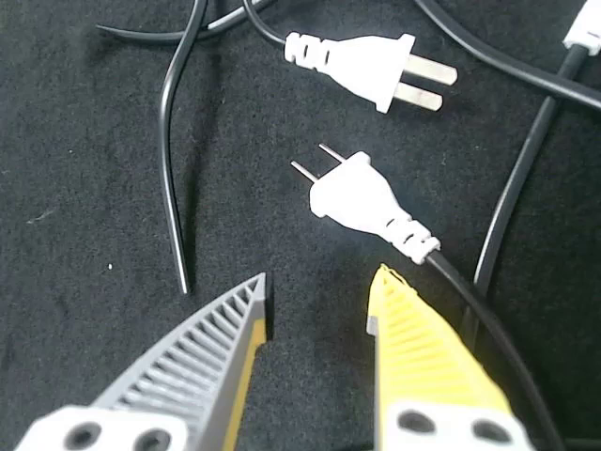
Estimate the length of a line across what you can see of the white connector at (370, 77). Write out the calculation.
True size ≈ 2.0 cm
Edge pixels: (370, 100), (371, 36)
Apparent size = √((371 - 370)² + (100 - 36)²) = 64 px
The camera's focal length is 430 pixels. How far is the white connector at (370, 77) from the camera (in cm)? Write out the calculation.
Depth = focal length × true size / apparent size = 430 × 2.0 / 64 = 13.4 cm
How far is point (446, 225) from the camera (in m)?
0.136
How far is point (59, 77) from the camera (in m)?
0.203
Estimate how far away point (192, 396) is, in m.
0.082
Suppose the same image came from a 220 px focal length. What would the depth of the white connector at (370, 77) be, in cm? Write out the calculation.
Depth = focal length × true size / apparent size = 220 × 2.0 / 64 = 6.9 cm
